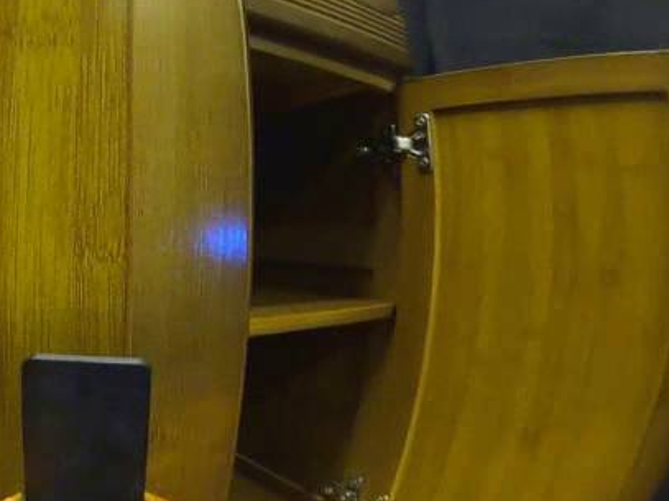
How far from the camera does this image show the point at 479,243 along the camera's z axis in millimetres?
421

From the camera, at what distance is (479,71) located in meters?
0.41

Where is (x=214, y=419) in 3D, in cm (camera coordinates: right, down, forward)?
(-3.4, 5.9, 15.2)

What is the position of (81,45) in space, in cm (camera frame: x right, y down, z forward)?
(-7.0, -7.3, 13.5)

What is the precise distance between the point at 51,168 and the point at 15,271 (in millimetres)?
36

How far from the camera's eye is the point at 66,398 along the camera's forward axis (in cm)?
9.5

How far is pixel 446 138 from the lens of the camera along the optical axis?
1.428ft

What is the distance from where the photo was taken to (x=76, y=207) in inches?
5.29

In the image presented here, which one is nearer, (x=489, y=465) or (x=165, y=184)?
(x=165, y=184)

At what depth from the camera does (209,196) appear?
14.9 cm

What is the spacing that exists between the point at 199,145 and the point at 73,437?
9.8cm

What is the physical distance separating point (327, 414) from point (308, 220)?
0.23 metres

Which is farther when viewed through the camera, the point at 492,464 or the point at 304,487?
the point at 304,487

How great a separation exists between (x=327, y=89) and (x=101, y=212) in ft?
1.18

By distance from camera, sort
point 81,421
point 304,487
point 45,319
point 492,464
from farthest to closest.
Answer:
point 304,487
point 492,464
point 45,319
point 81,421

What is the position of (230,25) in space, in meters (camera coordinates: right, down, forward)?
(-0.026, -0.080, 0.152)

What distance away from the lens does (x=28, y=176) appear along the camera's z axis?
12.8 cm

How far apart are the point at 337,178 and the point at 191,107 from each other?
377 millimetres

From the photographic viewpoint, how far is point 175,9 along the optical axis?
146mm

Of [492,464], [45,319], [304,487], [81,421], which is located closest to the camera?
[81,421]

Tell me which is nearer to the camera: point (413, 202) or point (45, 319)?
point (45, 319)

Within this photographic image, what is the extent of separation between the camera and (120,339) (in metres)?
0.14

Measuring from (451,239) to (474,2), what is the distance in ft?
3.51
